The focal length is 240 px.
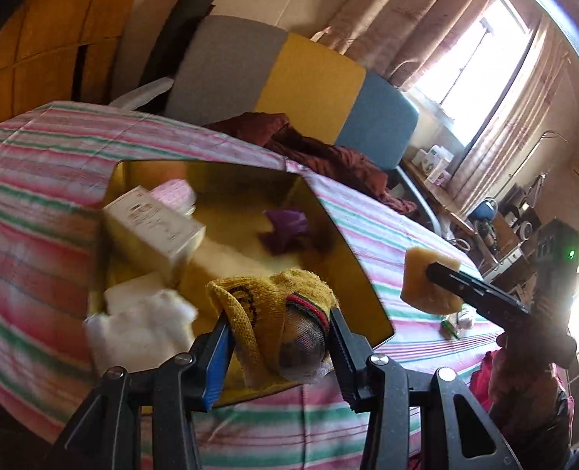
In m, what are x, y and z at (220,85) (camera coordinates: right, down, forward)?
(-0.269, -0.613, 0.797)

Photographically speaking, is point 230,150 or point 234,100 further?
point 234,100

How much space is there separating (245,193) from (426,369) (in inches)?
15.36

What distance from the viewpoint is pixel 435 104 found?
1.188 meters

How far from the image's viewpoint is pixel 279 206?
14.68 inches

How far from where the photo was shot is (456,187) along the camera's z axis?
141.1 centimetres

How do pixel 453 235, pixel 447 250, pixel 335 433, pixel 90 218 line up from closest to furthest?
1. pixel 335 433
2. pixel 90 218
3. pixel 447 250
4. pixel 453 235

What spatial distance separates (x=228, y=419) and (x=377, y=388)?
15.1 cm

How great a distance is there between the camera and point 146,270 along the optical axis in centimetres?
19.2

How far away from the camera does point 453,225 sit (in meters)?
1.279

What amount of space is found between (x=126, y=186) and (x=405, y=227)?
2.050 ft

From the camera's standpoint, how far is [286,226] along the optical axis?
304 mm

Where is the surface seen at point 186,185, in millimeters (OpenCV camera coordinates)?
(-127, -64, 272)

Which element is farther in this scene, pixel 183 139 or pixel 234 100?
pixel 234 100

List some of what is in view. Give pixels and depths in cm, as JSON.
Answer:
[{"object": "purple wrapper", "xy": [284, 228], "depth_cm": 30.3}, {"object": "cream carton", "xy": [151, 224], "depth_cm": 18.8}, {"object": "yellow knitted sock", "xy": [270, 301], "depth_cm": 10.3}, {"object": "pink packet", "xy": [174, 193], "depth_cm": 25.7}, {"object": "gold tin box", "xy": [329, 264], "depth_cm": 31.5}]

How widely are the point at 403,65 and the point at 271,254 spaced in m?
1.198

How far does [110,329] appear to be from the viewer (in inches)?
4.03

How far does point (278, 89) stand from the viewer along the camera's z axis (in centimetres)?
84.1
